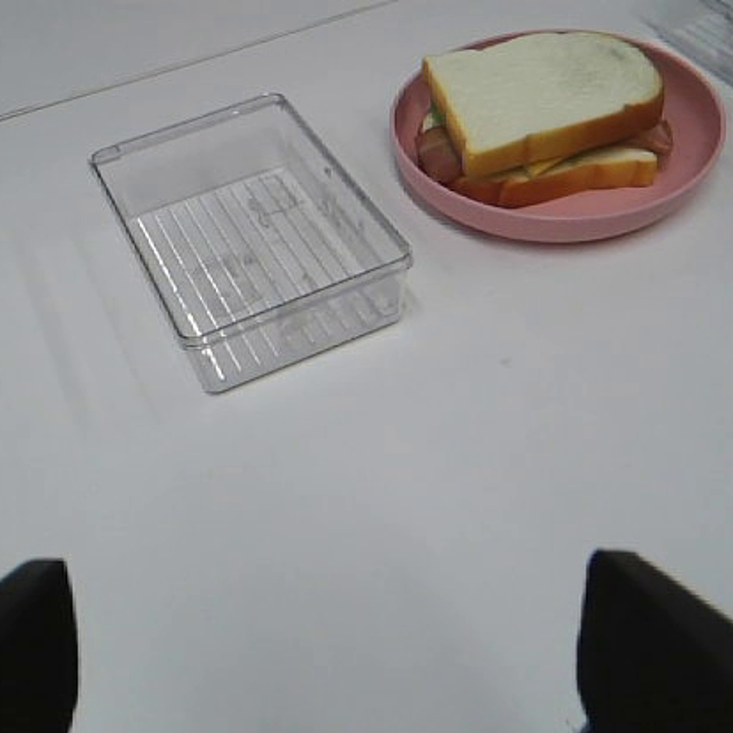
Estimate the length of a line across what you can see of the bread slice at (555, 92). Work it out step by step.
Real span ≈ 13.4 cm
Edge pixels: (445, 119), (655, 69)
Span in the image = √((655 - 445)² + (119 - 69)²) = 216 px
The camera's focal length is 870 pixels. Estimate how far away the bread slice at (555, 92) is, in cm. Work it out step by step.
Distance = focal length · real span / span in the image = 870 · 13.4 / 216 = 54.0 cm
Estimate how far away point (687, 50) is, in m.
0.65
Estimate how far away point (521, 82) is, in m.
0.55
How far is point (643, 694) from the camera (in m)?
0.10
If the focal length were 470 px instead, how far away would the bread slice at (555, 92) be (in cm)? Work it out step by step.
Distance = focal length · real span / span in the image = 470 · 13.4 / 216 = 29.2 cm
